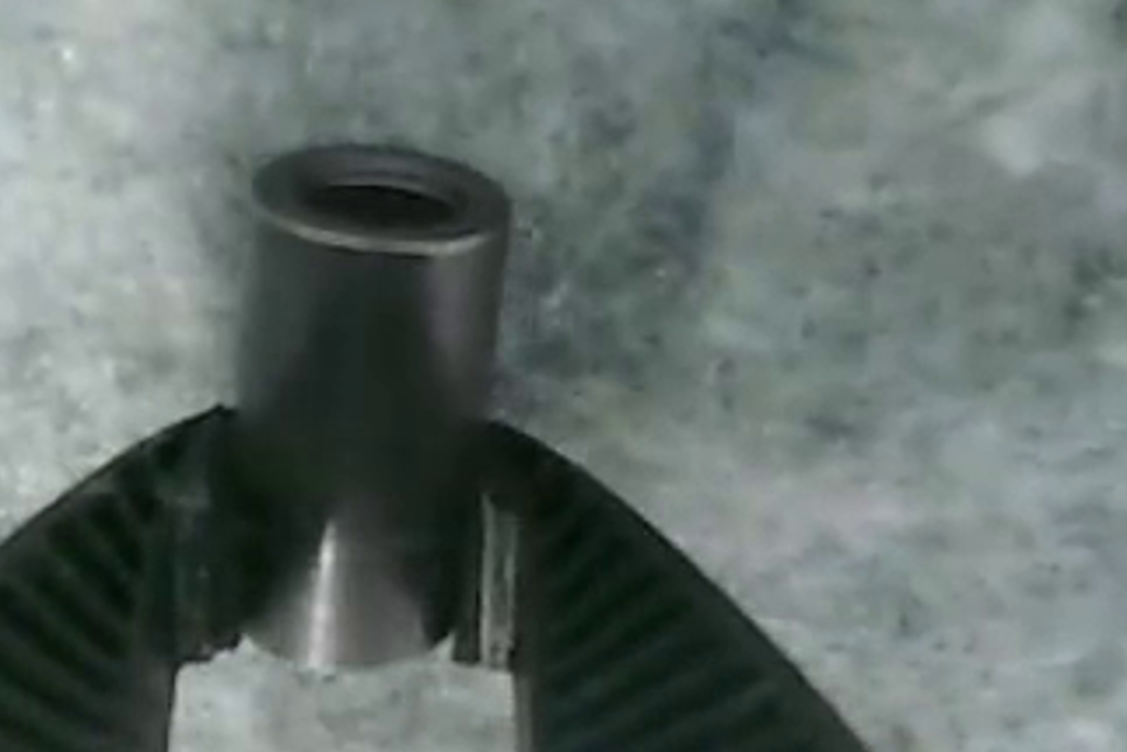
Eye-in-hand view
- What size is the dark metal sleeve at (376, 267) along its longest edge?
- ~3.8 cm
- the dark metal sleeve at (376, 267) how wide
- ~1.7 cm
